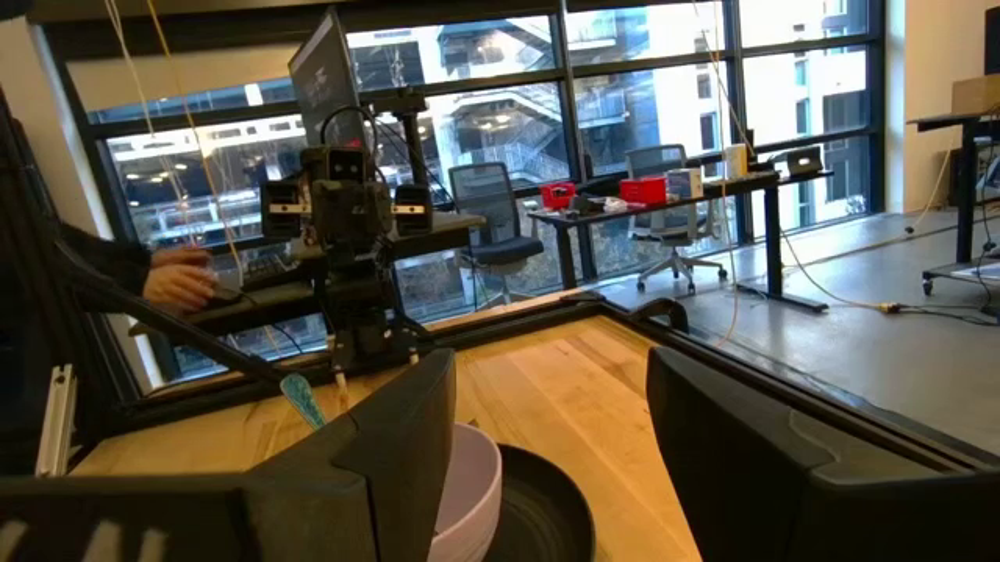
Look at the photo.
Q: To aim the TCP right at the bowl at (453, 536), is that up or down in the image?
A: down
Q: Please say whether the bowl lies to the right of the robot's hand. Yes or no?
A: no
Q: How far must the end effector move forward until its tips are level with the bowl (mm)? A rough figure will do.
A: 113
